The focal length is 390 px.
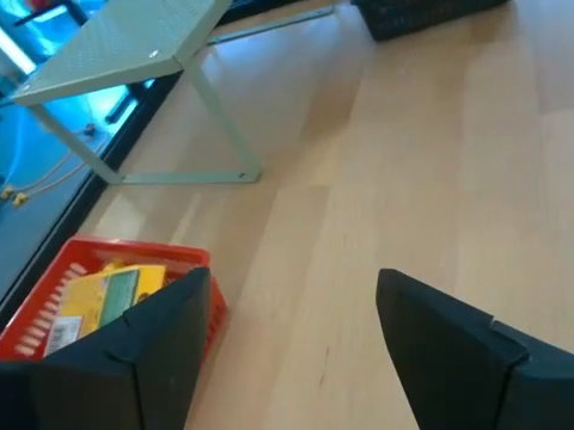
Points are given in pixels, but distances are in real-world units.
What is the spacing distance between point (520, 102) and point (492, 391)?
0.298 meters

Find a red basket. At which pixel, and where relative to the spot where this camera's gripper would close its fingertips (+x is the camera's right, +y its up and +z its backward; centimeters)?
(50, 313), offset (-18.4, -5.6, -17.3)

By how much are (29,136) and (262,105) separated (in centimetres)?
363.5

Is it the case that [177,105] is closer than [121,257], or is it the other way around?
[121,257]

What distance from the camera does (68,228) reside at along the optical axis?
414 mm

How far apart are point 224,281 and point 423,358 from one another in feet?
0.751

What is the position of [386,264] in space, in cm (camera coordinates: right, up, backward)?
(6.4, -3.2, -25.8)

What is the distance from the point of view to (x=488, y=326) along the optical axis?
0.074 meters

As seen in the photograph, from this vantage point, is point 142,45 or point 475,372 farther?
point 142,45

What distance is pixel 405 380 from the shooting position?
0.300ft

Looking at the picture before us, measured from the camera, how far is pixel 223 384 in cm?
24.5

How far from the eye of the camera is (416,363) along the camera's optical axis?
0.086 meters

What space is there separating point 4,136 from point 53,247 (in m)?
3.921

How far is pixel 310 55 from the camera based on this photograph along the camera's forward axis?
464 mm

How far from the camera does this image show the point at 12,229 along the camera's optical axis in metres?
2.289

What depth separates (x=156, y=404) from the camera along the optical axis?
64mm

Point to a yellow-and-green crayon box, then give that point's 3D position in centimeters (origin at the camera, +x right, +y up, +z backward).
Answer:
[110, 293], at (-11.7, -5.2, -24.6)

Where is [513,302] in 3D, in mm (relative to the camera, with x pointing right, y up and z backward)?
(121, -47, -216)

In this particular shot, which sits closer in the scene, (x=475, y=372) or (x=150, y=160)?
(x=475, y=372)
